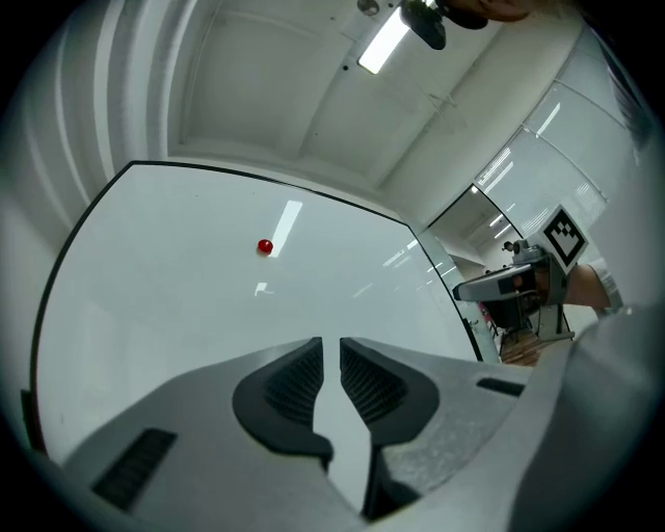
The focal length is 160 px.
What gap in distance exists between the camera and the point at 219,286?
0.696ft

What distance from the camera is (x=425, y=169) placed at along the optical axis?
2.07 meters

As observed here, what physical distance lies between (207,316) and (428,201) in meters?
2.71

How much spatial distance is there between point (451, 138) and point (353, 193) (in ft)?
5.91

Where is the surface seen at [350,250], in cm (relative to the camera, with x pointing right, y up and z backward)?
(5.2, 3.2, -42.2)

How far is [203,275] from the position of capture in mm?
206

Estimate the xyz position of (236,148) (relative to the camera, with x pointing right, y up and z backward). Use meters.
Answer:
(-1.057, 1.277, -1.355)

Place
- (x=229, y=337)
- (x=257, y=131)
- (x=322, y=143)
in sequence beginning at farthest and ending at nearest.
1. (x=322, y=143)
2. (x=257, y=131)
3. (x=229, y=337)

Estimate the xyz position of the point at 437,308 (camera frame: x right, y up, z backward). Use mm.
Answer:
(391, -167, -500)

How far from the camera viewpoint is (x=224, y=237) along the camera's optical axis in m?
0.26

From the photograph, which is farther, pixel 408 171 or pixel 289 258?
pixel 408 171

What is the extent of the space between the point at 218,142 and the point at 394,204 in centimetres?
273.5

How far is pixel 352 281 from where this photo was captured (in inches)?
14.27

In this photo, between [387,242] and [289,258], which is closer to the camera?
[289,258]

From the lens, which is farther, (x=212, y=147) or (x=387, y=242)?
(x=212, y=147)

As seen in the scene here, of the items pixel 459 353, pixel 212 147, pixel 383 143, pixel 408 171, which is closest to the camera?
pixel 459 353

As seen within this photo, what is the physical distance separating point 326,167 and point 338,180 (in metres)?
0.26

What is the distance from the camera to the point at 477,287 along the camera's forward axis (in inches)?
6.23

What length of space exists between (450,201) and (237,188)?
2.49 m

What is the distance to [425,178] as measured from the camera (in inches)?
82.01

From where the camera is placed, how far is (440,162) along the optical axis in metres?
1.86

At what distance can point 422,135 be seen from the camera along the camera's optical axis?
78.35 inches

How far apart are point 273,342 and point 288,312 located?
54 mm
